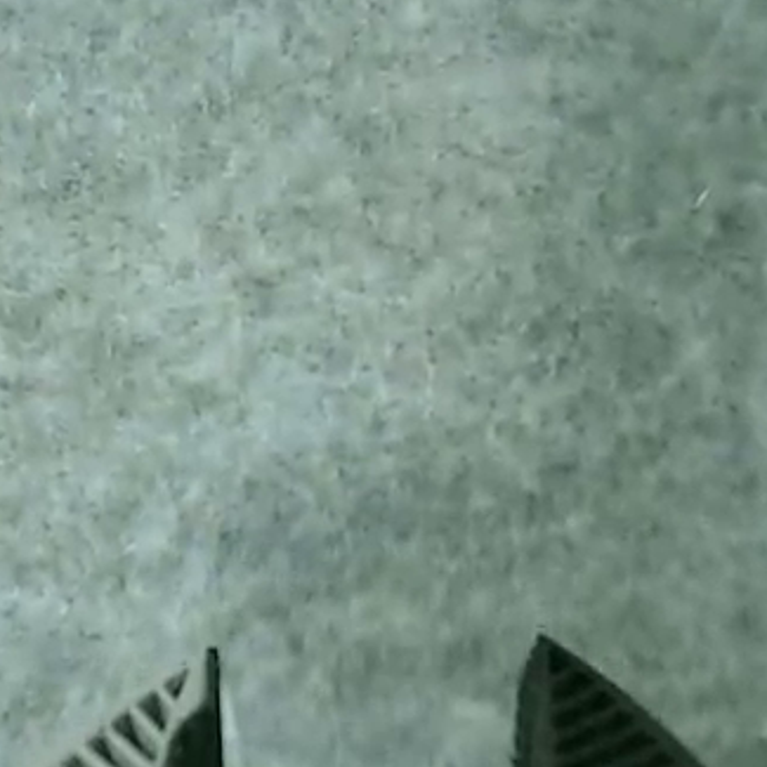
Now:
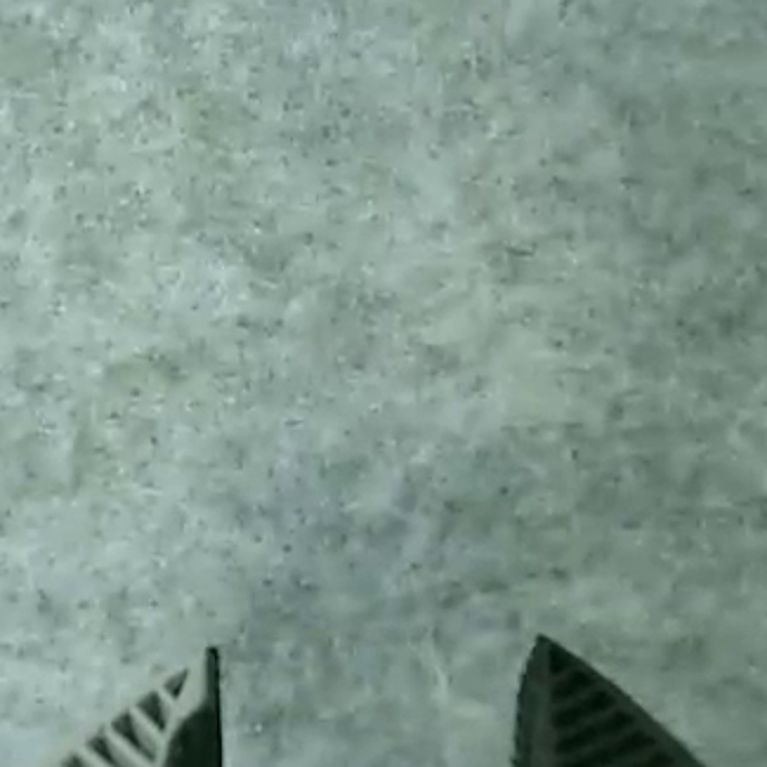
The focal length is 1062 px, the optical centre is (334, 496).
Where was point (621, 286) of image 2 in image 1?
[369, 305]
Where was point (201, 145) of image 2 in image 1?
out of view
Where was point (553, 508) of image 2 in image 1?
[325, 528]
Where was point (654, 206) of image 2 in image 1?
[393, 223]
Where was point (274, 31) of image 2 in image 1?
[7, 96]
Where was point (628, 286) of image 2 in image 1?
[376, 304]
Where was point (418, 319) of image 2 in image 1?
[177, 360]
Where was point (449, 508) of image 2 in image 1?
[225, 540]
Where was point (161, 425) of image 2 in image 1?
out of view
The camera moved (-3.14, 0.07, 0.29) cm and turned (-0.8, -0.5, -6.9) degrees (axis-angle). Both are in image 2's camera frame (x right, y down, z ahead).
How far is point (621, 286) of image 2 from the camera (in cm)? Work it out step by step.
Same point in image 1: (369, 305)
Lens distortion: small
Without the rotation = (369, 305) rotated by (0.8, 0.5, 6.9) degrees = (402, 296)
Parallax in x = 402 - 621 = -219 px
Pixels from centre = 402 - 334 = 68 px
Depth = (focal length * move right - pixels from centre * move ahead) / parallax = (1062 * (-3.14) - 68 * 0.29) / (-219) = (-3334.68 - 19.72) / (-219) = -3354.4 / (-219) = 15.3 cm
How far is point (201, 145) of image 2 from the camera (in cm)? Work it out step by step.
Same point in image 1: out of view, so can't triangulate
Depth ≈ 15.7 cm
